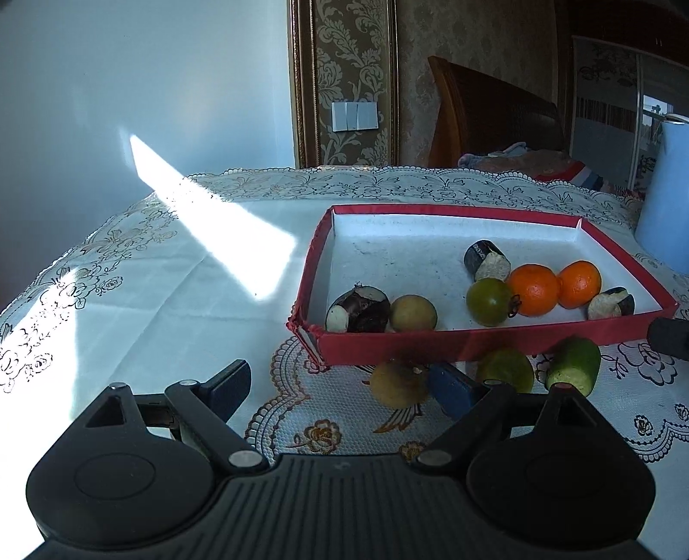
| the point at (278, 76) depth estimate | 707 mm. |
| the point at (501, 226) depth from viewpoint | 324 mm. |
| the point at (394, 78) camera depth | 900 mm. |
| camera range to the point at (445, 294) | 249 mm. |
